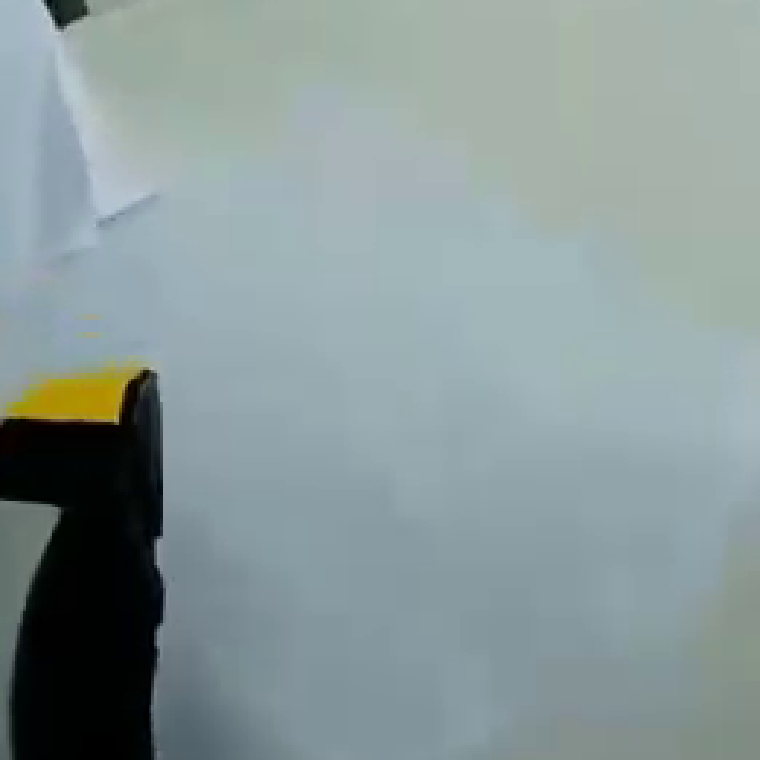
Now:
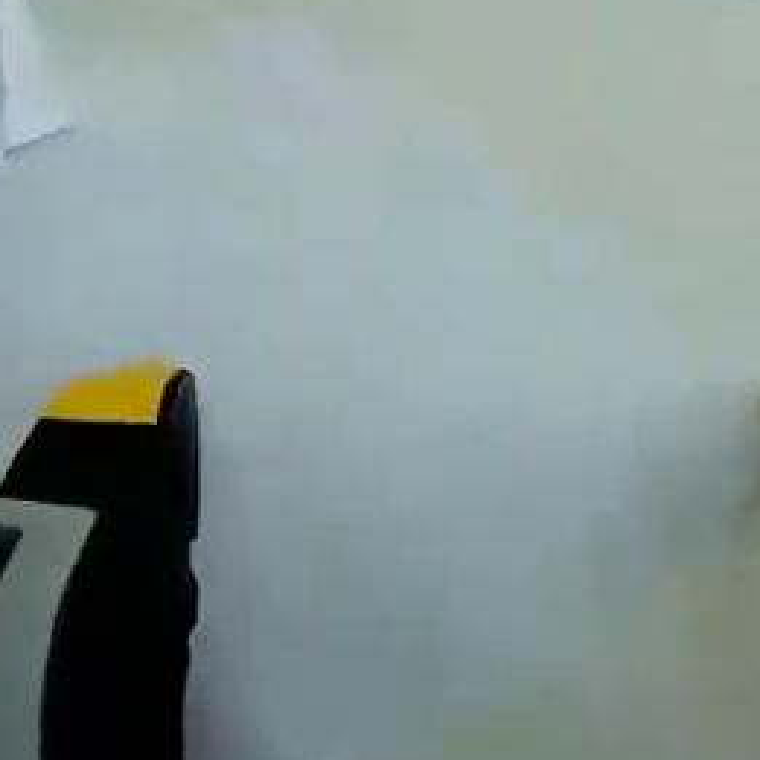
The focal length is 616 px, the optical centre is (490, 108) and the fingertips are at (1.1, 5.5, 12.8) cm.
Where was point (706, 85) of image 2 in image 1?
[733, 97]
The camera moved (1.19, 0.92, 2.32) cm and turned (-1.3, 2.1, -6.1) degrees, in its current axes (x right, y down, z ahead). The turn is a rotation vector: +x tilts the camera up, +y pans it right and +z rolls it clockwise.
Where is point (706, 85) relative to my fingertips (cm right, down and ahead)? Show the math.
Same point in image 1: (733, 97)
Lens distortion: small
Without the rotation = (733, 97) rotated by (1.3, -2.1, 6.1) degrees = (708, 108)
Parallax in y = 108 - 85 = 23 px
Pixels from centre = 108 - 108 = 0 px
Depth = (focal length × move down - pixels from centre × move ahead) / parallax = (616 × 0.92 - 0 × 2.32) / 23 = (566.72 - 0) / 23 = 566.72 / 23 = 24.6 cm
Right of the camera ≈ 9.1 cm
Down from the camera ≈ -0.9 cm
Offset = (right, down, depth) - fingertips = (9.1, -0.9, 24.6) - (1.1, 5.5, 12.8) = (8.0, -6.4, 11.8) cm
Is that point where the fingertips would close? no
